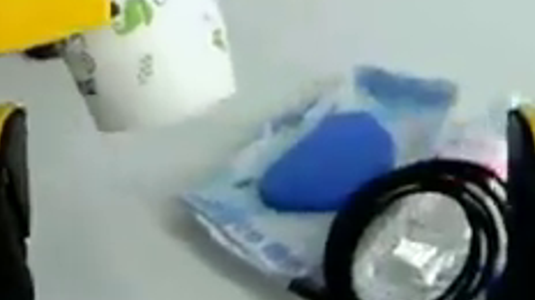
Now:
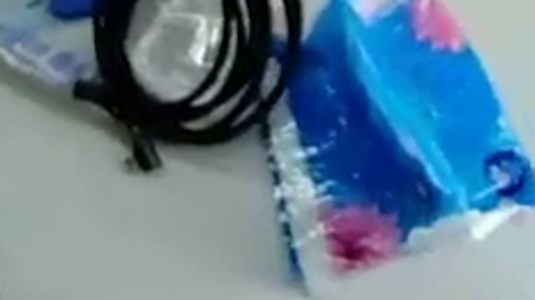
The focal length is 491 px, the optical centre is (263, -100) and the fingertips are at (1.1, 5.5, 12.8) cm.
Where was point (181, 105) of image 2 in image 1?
out of view
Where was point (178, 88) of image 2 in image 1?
out of view
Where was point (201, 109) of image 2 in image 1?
out of view
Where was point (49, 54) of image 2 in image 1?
[262, 242]
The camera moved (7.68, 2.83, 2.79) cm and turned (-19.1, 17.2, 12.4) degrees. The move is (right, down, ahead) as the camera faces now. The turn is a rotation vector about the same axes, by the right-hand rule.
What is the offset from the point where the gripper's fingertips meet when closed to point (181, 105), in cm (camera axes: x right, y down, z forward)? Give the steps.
In image 1: out of view, so can't triangulate
Depth by eye ≈ 20.4 cm
Right of the camera ≈ -3.7 cm
Down from the camera ≈ 9.2 cm
Offset = (right, down, depth) − fingertips = (-3.7, 9.2, 20.4) − (1.1, 5.5, 12.8) = (-4.8, 3.7, 7.6) cm
Between the fingers? no
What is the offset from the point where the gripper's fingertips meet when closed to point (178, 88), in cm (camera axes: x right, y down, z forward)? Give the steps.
In image 1: out of view, so can't triangulate
Depth by eye ≈ 21.5 cm
Right of the camera ≈ -4.0 cm
Down from the camera ≈ 8.8 cm
Offset = (right, down, depth) − fingertips = (-4.0, 8.8, 21.5) − (1.1, 5.5, 12.8) = (-5.1, 3.3, 8.7) cm
Between the fingers? no
